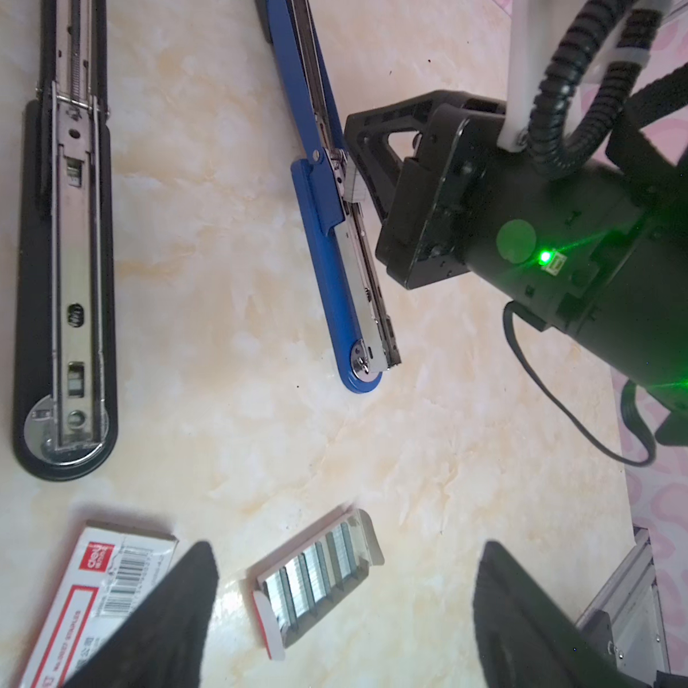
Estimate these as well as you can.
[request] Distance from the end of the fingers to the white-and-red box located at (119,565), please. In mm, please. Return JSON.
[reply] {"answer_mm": 123}
